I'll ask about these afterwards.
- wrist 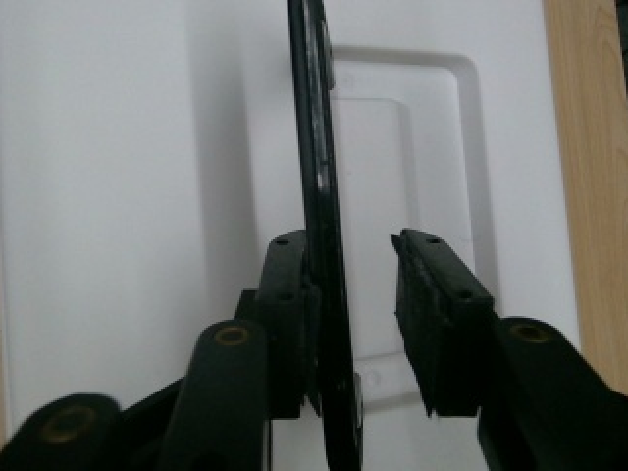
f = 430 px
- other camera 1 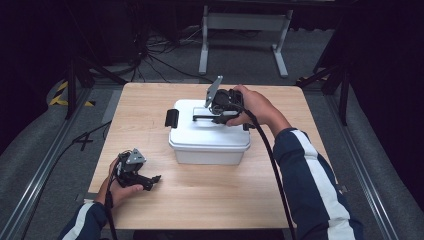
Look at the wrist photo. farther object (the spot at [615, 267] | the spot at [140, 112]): spot at [615, 267]
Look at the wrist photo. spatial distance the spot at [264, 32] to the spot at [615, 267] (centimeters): 32.6
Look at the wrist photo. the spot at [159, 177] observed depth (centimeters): 22.3
